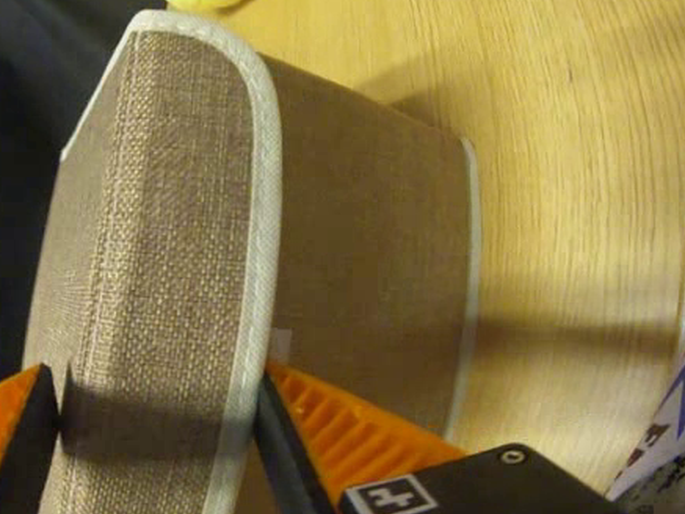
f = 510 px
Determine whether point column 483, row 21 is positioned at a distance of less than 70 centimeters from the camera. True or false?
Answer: true
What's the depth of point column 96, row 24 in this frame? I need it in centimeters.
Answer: 80.6 centimeters
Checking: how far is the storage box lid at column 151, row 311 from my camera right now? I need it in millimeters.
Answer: 122 millimeters
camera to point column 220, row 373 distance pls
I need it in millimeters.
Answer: 131 millimeters
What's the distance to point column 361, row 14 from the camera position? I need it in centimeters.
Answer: 36.7 centimeters
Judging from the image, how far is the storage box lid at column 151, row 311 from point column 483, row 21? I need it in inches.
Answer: 11.1 inches
